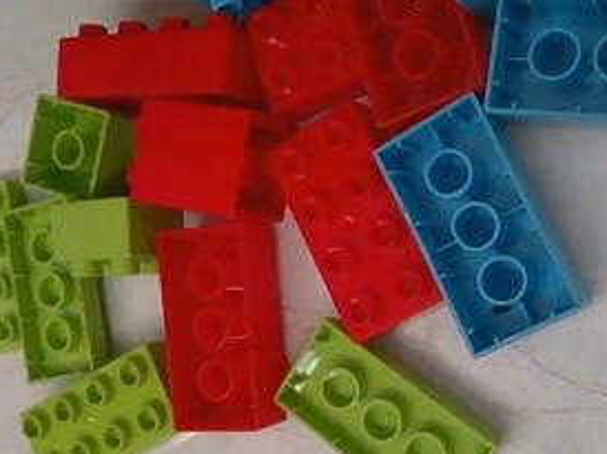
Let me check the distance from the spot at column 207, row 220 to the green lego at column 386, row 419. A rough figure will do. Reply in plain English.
The spot at column 207, row 220 and the green lego at column 386, row 419 are 9 centimeters apart.
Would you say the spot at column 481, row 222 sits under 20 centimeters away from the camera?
No.
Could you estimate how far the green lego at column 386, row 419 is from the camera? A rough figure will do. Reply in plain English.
Judging by eye, the green lego at column 386, row 419 is 26 centimeters from the camera.
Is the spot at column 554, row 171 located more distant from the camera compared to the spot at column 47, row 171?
No.
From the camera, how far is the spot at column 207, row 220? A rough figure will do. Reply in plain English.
Relative to the camera, the spot at column 207, row 220 sits at a depth of 29 centimeters.
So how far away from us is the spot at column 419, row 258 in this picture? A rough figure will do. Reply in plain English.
The range from the camera to the spot at column 419, row 258 is 24 centimeters.
